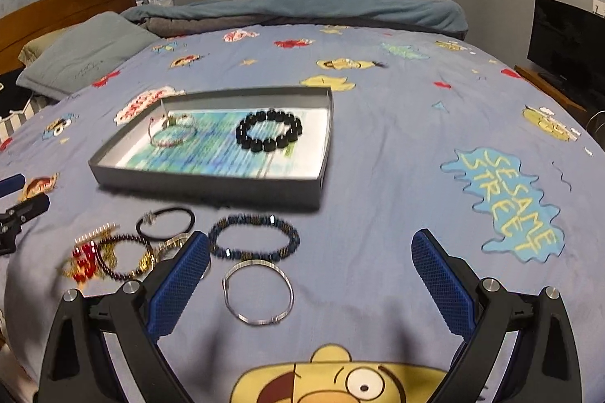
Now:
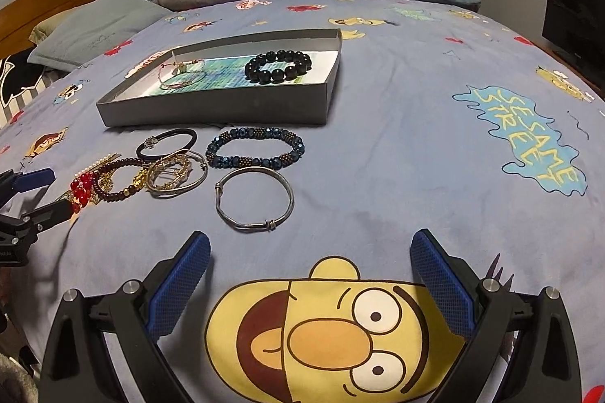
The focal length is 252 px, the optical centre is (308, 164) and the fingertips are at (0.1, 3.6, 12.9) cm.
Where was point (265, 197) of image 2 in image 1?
[268, 292]
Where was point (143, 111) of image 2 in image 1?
[138, 180]
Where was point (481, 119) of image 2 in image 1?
[466, 193]
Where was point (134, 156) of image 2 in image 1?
[134, 232]
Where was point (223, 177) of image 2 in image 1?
[227, 272]
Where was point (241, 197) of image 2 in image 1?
[247, 293]
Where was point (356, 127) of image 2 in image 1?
[348, 212]
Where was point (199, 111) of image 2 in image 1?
[195, 189]
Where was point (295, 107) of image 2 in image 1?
[290, 196]
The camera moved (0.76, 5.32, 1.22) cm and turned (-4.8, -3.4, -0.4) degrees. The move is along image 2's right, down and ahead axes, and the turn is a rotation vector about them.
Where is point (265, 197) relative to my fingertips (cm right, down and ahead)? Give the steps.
Match in image 1: (268, 292)
Lens distortion: too large to triangulate
Depth ~ 14.7 cm
Right of the camera = (x - centre x) * depth / focal length = (265 - 308) * 14.7 / 252 = -2.5 cm
Down from the camera = (y - centre y) * depth / focal length = (197 - 164) * 14.7 / 252 = 1.9 cm
From the fingertips = (right, down, depth) - fingertips = (-2.5, 1.9, 14.7) - (0.1, 3.6, 12.9) = (-2.6, -1.7, 1.8) cm
Between the fingers? no
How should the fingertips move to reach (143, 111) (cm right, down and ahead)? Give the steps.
Match in image 1: (138, 180)
Lens distortion: too large to triangulate
Depth ~ 21.8 cm
Right of the camera ~ -17.2 cm
Down from the camera ~ -5.5 cm
From the fingertips = (right, down, depth) - fingertips = (-17.2, -5.5, 21.8) - (0.1, 3.6, 12.9) = (-17.3, -9.1, 8.9) cm
Between the fingers? no
